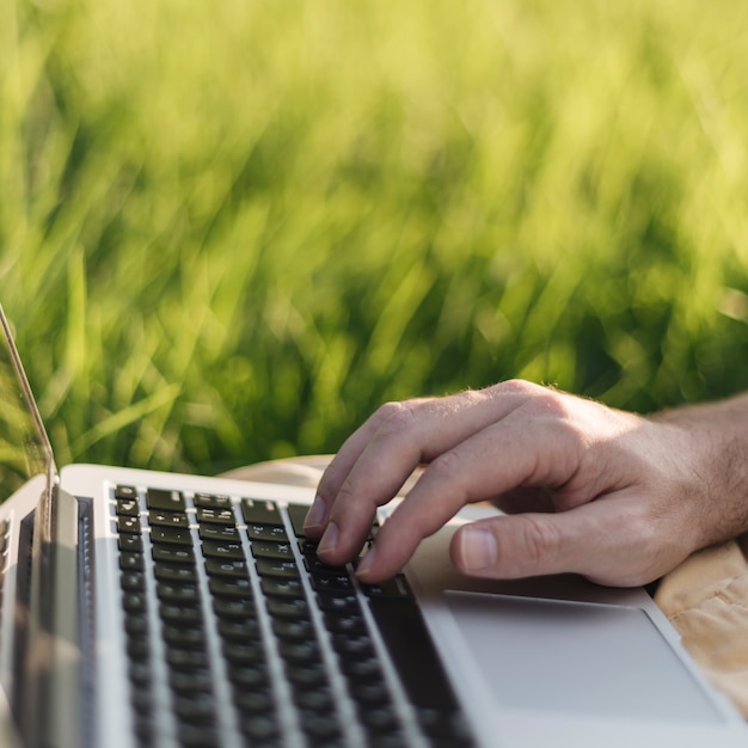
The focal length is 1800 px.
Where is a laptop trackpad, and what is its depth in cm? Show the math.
Location: (576, 657)
Edges: (457, 621), (717, 712)
Apparent span = √((717 − 457)² + (712 − 621)²) = 275 px
Real span ≈ 9.8 cm
Distance = focal length × real span ÷ apparent span = 1800 × 9.8 ÷ 275 = 64.1 cm
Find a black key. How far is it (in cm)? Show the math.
Location: (412, 653)
Edges: (384, 598), (441, 707)
Apparent span = √((441 − 384)² + (707 − 598)²) = 123 px
Real span ≈ 4.3 cm
Distance = focal length × real span ÷ apparent span = 1800 × 4.3 ÷ 123 = 62.9 cm
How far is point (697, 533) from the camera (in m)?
0.742
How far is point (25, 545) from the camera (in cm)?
65.9
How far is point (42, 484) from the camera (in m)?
0.701
